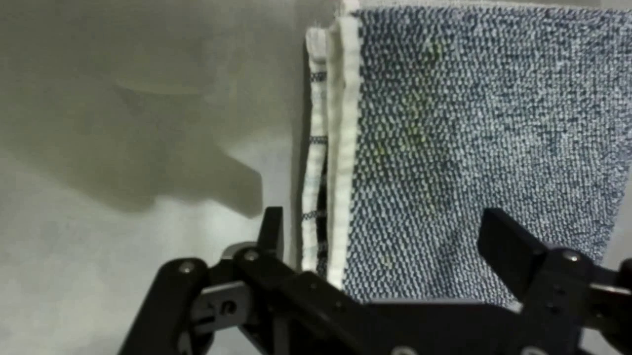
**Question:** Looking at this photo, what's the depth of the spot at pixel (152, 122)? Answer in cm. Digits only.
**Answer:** 13.8

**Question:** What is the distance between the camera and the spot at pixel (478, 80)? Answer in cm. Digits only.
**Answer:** 15.7

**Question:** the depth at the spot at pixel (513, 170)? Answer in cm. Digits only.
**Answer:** 18.5

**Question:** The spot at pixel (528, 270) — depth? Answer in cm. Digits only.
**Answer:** 12.7

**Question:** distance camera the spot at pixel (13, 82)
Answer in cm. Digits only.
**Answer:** 11.7

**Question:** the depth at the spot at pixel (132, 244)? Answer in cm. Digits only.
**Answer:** 15.0

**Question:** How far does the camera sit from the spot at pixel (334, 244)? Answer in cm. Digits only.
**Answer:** 16.0

